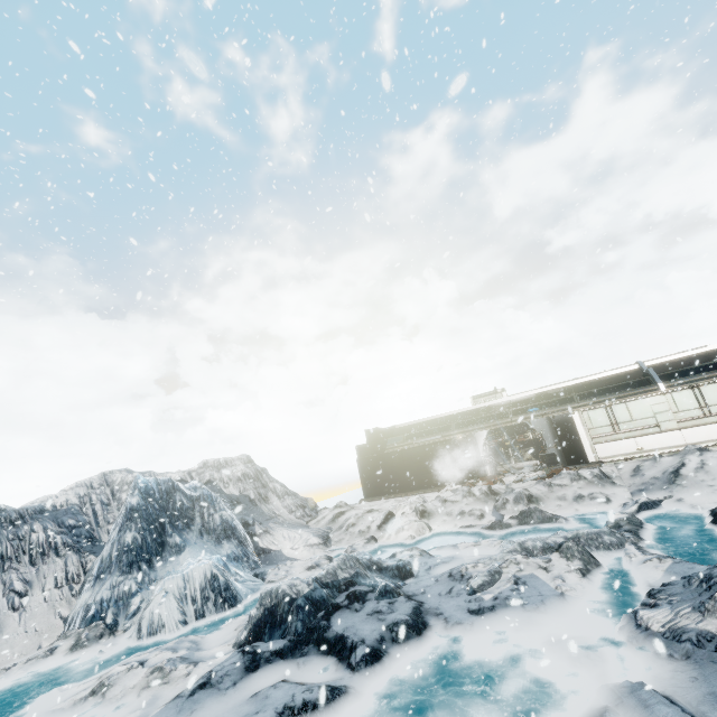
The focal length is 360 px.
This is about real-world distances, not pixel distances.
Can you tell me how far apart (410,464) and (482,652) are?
16.9 metres

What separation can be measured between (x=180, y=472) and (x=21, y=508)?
768cm

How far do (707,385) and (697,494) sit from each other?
23.1 feet

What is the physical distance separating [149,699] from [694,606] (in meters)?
10.2

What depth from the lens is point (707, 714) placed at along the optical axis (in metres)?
4.27

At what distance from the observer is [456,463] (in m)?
22.1

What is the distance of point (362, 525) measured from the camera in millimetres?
18031

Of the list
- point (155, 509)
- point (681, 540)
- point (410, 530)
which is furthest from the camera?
point (155, 509)

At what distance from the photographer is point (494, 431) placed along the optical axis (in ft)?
93.2

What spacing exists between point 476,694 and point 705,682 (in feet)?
10.2

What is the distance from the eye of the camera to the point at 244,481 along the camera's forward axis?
22406mm

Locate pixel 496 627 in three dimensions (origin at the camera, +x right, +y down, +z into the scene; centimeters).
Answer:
(281, 548, 729)

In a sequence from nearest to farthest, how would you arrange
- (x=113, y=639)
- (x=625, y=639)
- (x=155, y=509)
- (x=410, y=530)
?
1. (x=625, y=639)
2. (x=113, y=639)
3. (x=410, y=530)
4. (x=155, y=509)

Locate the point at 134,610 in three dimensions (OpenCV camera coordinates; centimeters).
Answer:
(-766, 862, 1228)

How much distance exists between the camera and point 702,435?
16.6 metres

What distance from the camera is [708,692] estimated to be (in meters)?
4.54

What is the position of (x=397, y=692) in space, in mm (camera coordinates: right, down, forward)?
(675, 5841, 6262)

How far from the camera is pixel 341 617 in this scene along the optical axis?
838 cm

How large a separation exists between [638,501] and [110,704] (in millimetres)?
16360

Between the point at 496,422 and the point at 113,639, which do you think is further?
the point at 496,422

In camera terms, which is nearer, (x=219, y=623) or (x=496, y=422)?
(x=219, y=623)

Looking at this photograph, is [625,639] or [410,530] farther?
[410,530]

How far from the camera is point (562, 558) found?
9.09 m
